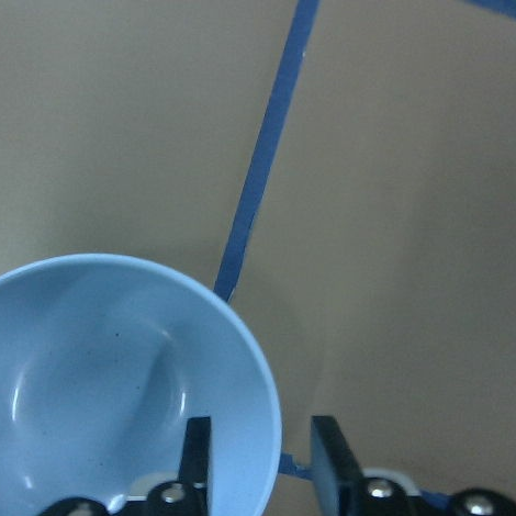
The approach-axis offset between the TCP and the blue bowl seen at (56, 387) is 63 millimeters.
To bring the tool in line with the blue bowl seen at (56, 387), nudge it left.
